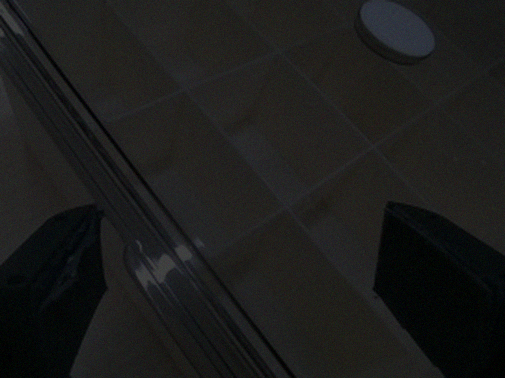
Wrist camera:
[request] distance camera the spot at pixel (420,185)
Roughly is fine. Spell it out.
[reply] Two hundred thirty-three millimetres.
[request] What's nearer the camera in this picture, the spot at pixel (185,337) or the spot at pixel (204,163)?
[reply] The spot at pixel (185,337).
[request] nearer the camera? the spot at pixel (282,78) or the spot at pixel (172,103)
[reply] The spot at pixel (172,103).
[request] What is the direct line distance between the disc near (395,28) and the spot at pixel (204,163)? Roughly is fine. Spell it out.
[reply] Ninety-seven millimetres.
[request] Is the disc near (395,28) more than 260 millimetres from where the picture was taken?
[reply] No.
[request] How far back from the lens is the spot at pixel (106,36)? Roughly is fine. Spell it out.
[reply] One hundred eighty-four millimetres.
